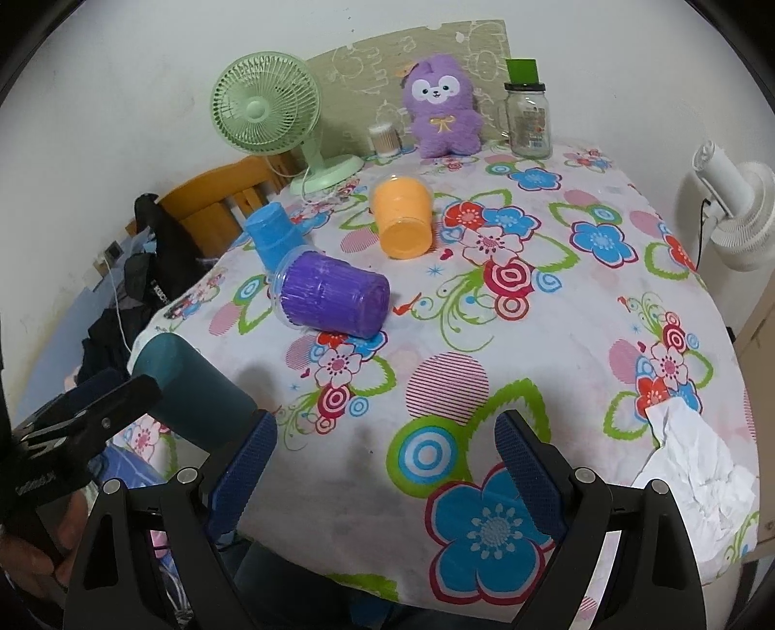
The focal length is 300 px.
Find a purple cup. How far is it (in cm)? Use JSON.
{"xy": [318, 291], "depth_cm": 22.5}
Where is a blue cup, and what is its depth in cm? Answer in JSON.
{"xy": [270, 228], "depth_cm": 32.4}
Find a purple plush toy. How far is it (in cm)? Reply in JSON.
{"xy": [437, 88], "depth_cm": 40.8}
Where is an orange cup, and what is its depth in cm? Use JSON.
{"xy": [402, 202], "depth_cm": 28.4}
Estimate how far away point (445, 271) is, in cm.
28.2
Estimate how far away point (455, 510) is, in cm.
15.0
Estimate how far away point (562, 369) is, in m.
0.185
